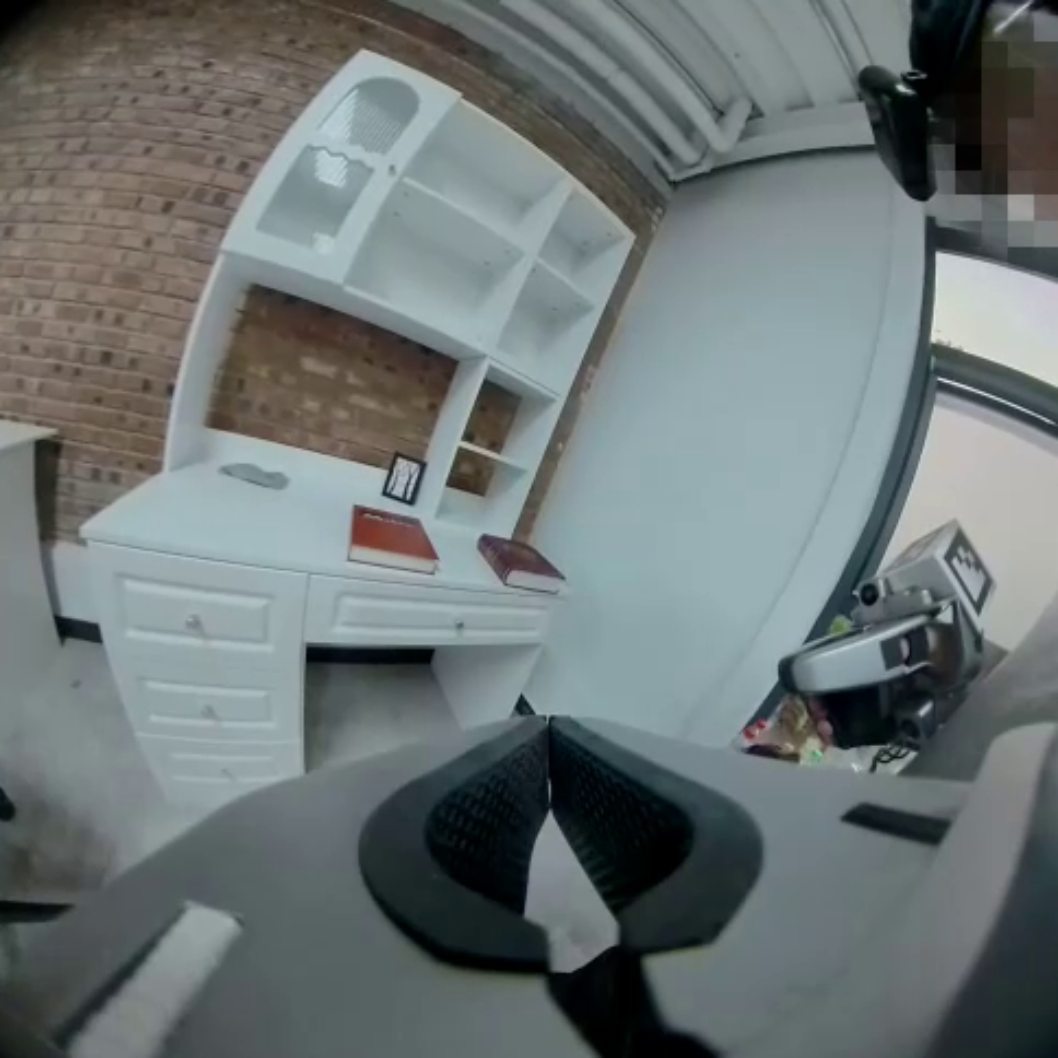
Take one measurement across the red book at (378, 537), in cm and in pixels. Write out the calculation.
True span ≈ 16.6 cm
Opposite edges: (349, 533), (431, 545)
Span in pixels = √((431 − 349)² + (545 − 533)²) = 83 px
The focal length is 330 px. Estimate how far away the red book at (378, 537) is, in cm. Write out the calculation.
Depth = focal length × true span ÷ span in pixels = 330 × 16.6 ÷ 83 = 66.0 cm
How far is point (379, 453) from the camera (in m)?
1.05
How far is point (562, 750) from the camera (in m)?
0.10
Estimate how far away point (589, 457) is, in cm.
133.4
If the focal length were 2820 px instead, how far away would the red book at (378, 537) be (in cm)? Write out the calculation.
Depth = focal length × true span ÷ span in pixels = 2820 × 16.6 ÷ 83 = 564.0 cm
